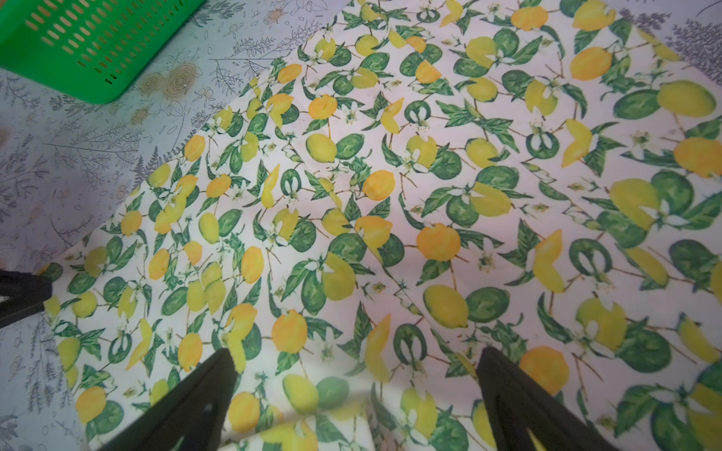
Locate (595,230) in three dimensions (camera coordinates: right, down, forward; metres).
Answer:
(0.141, 0.005, 0.149)

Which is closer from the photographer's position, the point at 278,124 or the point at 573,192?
the point at 573,192

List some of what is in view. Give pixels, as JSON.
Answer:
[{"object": "green mesh basket", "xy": [77, 47]}]

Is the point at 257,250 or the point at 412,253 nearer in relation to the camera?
the point at 412,253

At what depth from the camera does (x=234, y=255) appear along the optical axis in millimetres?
201

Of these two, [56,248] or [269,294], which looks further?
[56,248]

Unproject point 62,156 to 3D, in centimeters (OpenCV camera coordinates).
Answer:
(-33.2, -6.7, 28.5)

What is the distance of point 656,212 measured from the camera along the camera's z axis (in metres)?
0.145

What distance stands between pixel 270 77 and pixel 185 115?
96 mm

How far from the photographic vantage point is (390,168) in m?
0.189

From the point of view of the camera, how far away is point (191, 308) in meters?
0.197

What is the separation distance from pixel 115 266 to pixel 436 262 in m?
0.274

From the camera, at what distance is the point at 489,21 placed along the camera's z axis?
202mm

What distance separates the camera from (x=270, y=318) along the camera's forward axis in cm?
18.1

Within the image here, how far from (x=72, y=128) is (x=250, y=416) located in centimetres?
36.6

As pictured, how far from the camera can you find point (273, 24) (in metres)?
0.259

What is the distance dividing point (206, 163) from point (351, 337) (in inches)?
7.53

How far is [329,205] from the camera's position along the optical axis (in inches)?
7.59
